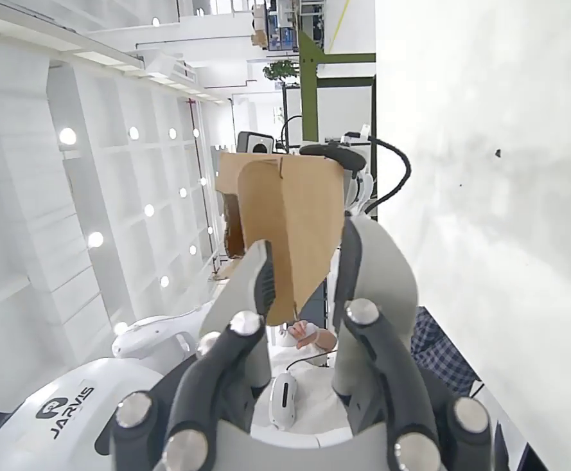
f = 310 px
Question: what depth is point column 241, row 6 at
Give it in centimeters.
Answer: 540.3 centimeters

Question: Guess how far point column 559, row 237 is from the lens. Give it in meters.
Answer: 0.211 meters

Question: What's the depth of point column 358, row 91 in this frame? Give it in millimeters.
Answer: 1333 millimeters

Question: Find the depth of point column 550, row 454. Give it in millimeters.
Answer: 223 millimeters

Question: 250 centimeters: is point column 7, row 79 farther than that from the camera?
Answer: yes

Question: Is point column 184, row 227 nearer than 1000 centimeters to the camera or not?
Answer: yes

